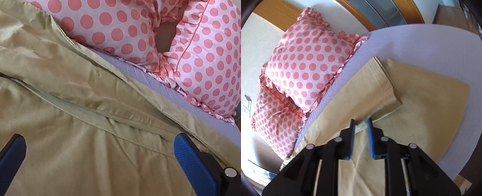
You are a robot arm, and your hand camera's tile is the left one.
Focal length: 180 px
(1) How far is the surface at x=96, y=76 from me, looking through this camera (mm)? Just the number.
Solution: 288
(2) How far from the camera would you say the pale lavender bed sheet near x=130, y=68 is (mm)? Just the number.
Solution: 425
(3) Give me the range from the camera to the surface at x=220, y=83. Report lengths in mm. Just the number.
Solution: 499
(4) Can you see whether the surface at x=7, y=119 or the surface at x=174, y=84 is farther from the camera?
Solution: surface at x=174, y=84
(5) how far away is the surface at x=172, y=36 from the pale lavender bed sheet near x=130, y=68
Report lengths in mm. Just the number.
Solution: 252
(6) Which one is deeper in the image, the surface at x=42, y=128 or the surface at x=172, y=36?
Solution: surface at x=172, y=36
